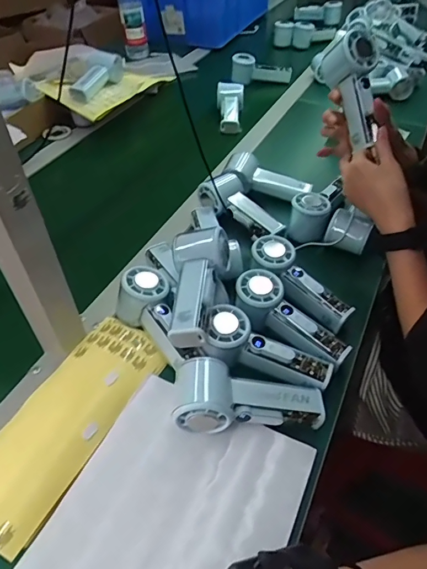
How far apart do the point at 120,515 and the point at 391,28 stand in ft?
3.950

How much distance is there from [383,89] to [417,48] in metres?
0.243

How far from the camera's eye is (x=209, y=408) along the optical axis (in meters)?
0.389

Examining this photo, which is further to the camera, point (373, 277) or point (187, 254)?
point (373, 277)

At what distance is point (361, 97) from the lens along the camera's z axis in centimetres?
54.8

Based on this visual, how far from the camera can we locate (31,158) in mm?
839

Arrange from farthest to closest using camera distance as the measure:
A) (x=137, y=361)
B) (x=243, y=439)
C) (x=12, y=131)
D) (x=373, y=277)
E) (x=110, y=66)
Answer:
(x=110, y=66), (x=12, y=131), (x=373, y=277), (x=137, y=361), (x=243, y=439)

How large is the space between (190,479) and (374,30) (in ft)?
3.654

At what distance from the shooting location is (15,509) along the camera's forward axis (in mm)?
367

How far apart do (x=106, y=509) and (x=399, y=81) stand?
1026 millimetres

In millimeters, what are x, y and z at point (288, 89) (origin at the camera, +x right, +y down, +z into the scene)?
(180, -470, 1006)

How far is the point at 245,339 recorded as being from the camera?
1.517 feet

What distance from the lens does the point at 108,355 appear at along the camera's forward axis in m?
0.472

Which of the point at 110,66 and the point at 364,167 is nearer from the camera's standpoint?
the point at 364,167

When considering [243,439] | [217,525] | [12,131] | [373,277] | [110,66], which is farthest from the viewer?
[110,66]

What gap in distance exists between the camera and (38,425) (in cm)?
41.7

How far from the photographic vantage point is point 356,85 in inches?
21.83

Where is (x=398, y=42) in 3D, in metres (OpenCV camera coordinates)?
(0.465, -0.607, 1.048)

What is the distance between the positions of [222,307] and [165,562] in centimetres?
24.6

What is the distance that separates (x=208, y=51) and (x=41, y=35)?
59.19 inches

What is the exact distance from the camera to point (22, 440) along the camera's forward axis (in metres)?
0.407

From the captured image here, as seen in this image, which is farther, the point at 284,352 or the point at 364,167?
the point at 364,167

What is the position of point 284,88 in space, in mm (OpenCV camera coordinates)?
(176, -486, 1034)
